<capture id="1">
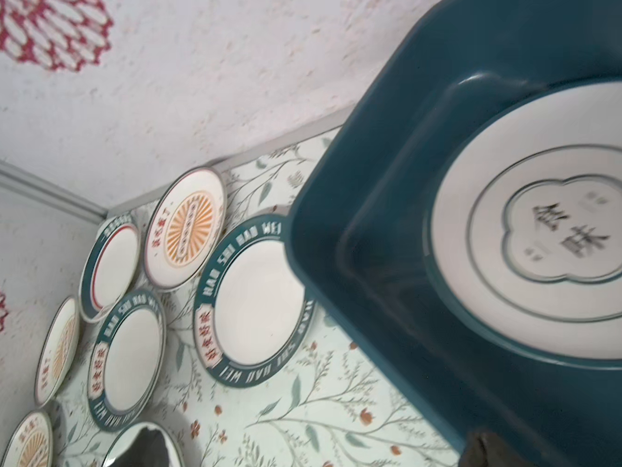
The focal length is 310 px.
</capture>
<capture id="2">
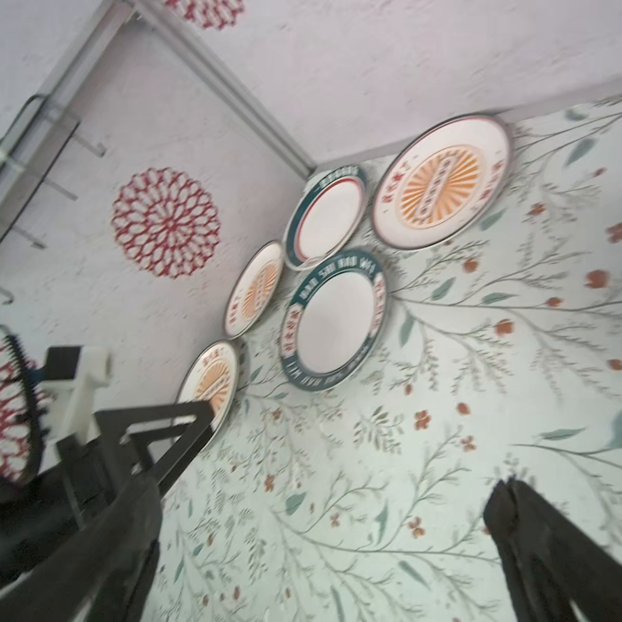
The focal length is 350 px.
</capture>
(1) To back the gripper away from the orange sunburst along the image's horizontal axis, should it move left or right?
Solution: left
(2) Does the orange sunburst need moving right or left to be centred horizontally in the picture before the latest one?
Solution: right
